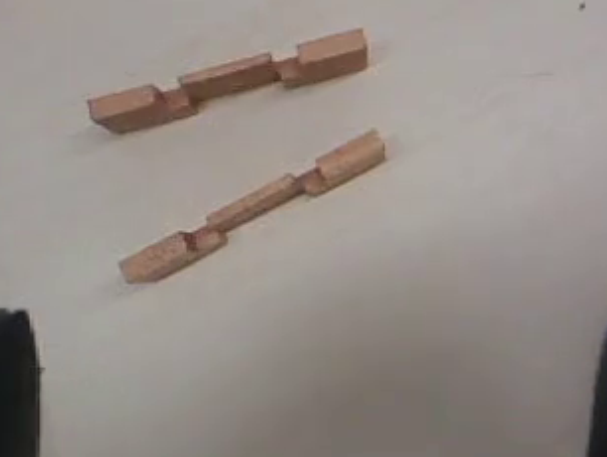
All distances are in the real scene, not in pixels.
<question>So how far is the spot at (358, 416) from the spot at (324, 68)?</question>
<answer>95 millimetres.</answer>
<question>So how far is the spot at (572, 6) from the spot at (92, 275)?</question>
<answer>155 millimetres.</answer>
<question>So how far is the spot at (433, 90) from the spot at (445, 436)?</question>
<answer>94 millimetres.</answer>
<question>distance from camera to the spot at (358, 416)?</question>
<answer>267 millimetres.</answer>
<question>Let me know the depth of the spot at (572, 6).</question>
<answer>270 millimetres.</answer>
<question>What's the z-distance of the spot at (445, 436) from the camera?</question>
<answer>264 millimetres.</answer>
